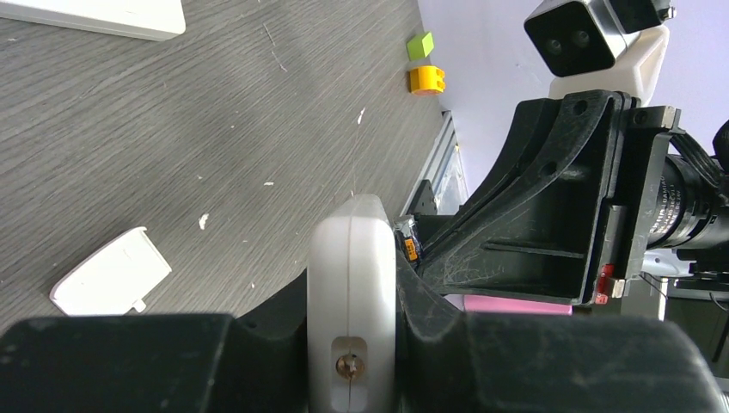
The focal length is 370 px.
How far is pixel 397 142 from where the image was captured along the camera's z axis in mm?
502

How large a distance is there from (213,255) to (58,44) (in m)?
0.134

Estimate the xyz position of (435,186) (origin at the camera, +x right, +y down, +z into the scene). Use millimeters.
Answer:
(121, -36, 632)

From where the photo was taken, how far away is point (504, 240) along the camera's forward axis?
17.5cm

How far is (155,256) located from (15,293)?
0.059 meters

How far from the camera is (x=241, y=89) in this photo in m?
0.260

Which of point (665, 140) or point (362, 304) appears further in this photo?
point (665, 140)

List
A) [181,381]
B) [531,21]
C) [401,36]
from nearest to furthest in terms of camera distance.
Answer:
[181,381], [531,21], [401,36]

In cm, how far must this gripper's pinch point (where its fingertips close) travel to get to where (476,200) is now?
7.3

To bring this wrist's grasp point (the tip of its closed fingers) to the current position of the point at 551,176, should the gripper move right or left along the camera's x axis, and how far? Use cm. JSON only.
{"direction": "right", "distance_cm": 8.7}

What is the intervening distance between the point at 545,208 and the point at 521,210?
0.045ft

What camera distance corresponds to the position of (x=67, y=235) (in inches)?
6.62

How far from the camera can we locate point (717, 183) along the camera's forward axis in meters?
0.197

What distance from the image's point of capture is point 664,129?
158 mm

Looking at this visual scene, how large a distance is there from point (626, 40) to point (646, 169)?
2.68 inches

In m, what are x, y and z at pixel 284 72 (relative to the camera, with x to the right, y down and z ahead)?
(-0.065, -0.109, 0.300)

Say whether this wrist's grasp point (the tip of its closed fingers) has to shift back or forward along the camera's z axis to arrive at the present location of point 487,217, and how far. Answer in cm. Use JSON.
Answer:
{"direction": "forward", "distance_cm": 2.1}

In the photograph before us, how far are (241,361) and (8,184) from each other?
177mm

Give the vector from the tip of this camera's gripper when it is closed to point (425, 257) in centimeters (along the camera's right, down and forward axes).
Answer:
(3.1, 0.5, 2.0)

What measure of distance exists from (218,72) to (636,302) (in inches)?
43.59

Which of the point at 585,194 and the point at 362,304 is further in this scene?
the point at 585,194

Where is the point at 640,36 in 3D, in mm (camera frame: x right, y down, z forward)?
(137, -85, 182)

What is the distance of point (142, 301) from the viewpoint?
197 millimetres

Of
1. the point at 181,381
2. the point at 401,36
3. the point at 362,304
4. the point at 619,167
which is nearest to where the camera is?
the point at 181,381

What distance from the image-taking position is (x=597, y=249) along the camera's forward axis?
171mm

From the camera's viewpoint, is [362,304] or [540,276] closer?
[362,304]

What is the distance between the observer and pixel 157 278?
20.4 cm
